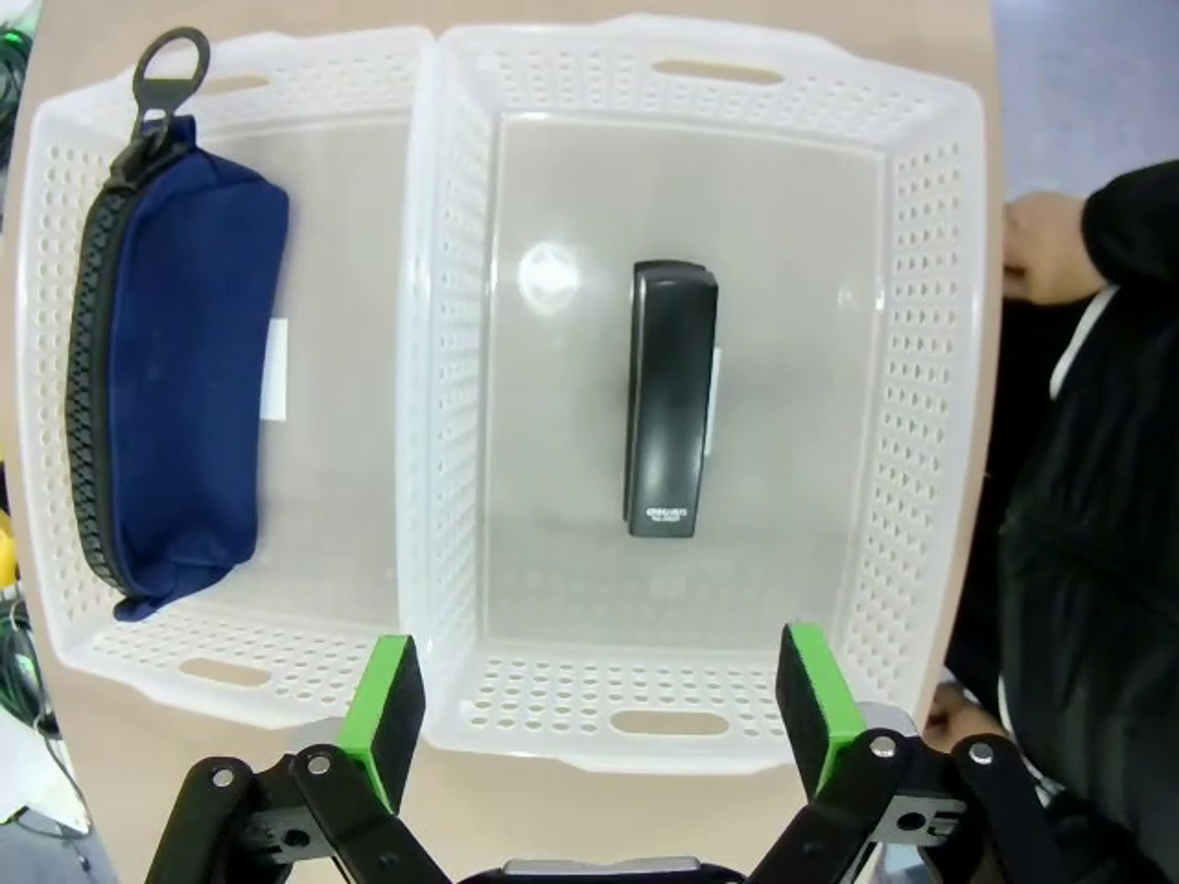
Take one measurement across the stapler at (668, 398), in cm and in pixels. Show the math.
True size ≈ 3.1 cm
Endpoints: (629, 397), (710, 401)
Size in the image = √((710 - 629)² + (401 - 397)²) = 81 px
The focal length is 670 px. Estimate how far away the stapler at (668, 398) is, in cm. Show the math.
Distance = focal length · true size / size in the image = 670 · 3.1 / 81 = 25.6 cm
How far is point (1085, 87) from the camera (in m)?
1.064
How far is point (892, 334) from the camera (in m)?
0.278
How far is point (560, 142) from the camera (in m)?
0.284
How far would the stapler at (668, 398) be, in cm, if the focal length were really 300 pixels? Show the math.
Distance = focal length · true size / size in the image = 300 · 3.1 / 81 = 11.5 cm
